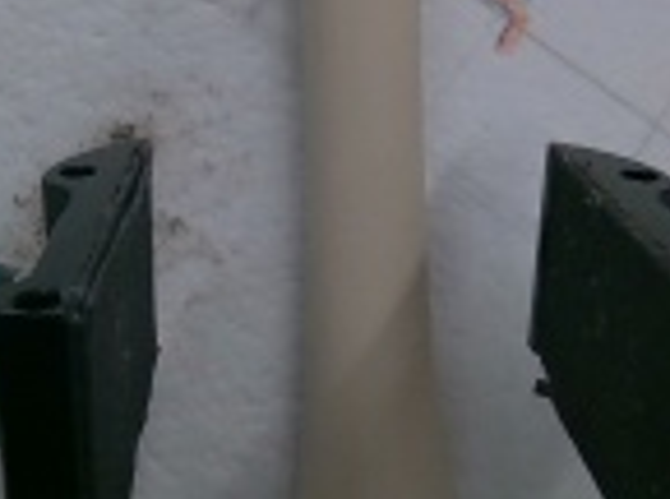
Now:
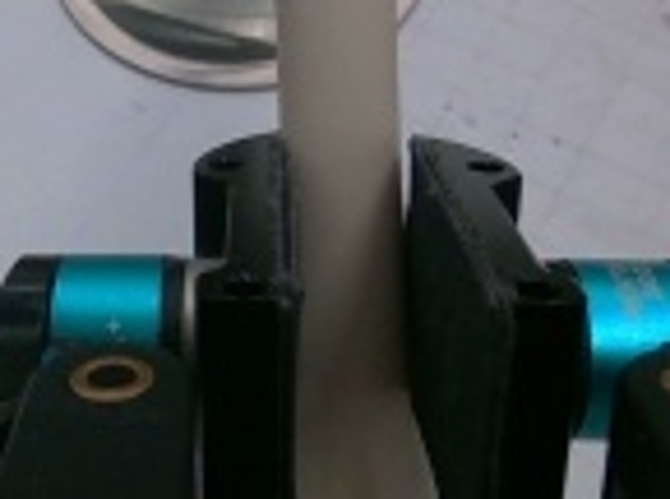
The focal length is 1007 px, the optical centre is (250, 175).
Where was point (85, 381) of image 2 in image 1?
on the gripper
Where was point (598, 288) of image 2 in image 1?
on the gripper
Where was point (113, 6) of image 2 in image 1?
out of view
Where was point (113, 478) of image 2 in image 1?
on the gripper
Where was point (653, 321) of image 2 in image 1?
on the gripper
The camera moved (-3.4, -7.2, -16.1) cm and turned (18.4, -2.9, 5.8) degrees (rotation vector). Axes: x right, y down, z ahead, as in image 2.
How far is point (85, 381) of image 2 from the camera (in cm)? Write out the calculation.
Match in image 1: it moves with the camera, so can't triangulate
Depth ≈ 7.1 cm
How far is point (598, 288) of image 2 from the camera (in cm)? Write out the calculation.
Match in image 1: it moves with the camera, so can't triangulate
Depth ≈ 8.1 cm
